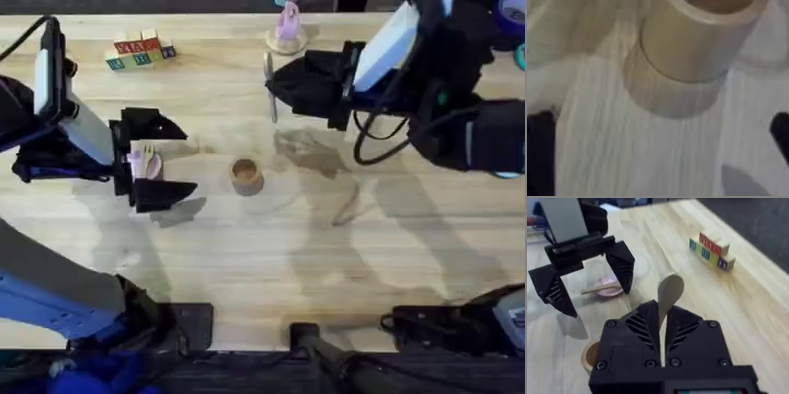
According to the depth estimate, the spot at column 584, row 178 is 26 cm from the camera.
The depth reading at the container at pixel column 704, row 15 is 26 cm.
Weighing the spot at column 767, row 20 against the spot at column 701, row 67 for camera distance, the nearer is the spot at column 701, row 67.
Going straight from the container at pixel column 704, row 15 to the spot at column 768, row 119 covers 8 cm.
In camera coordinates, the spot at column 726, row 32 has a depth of 26 cm.
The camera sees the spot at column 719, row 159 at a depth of 28 cm.
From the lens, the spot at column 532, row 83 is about 28 cm away.
